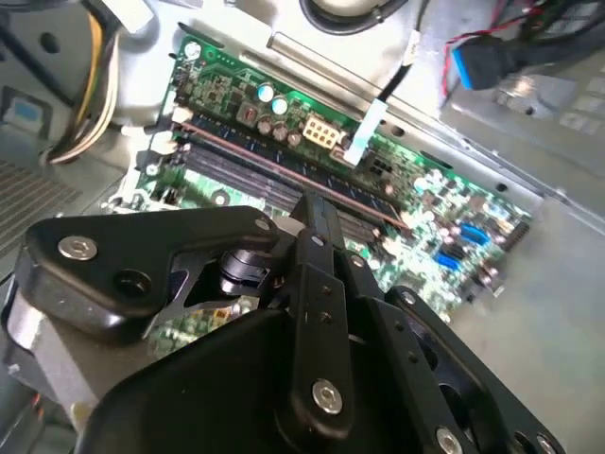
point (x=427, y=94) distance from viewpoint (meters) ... 0.225
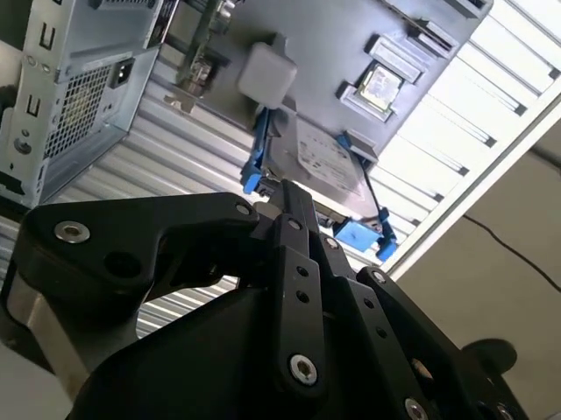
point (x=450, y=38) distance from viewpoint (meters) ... 0.288
